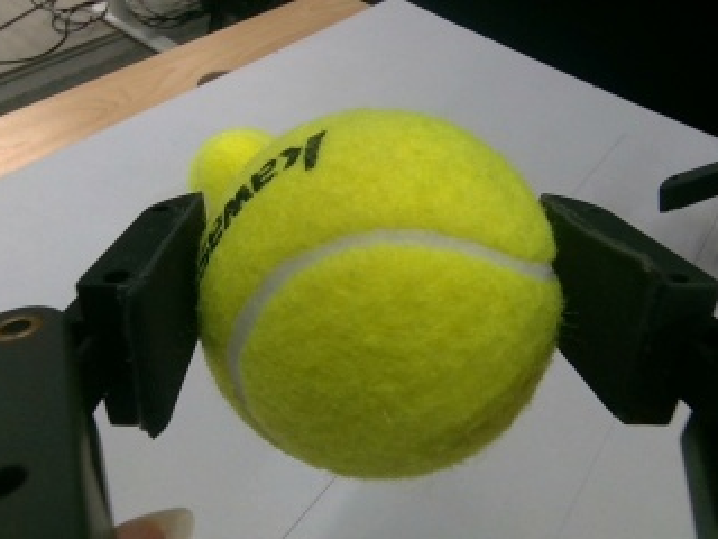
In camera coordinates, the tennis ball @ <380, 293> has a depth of 2.9 in.
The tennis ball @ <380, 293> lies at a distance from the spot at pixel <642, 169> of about 16.5 in.
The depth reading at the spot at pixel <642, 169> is 16.2 in.
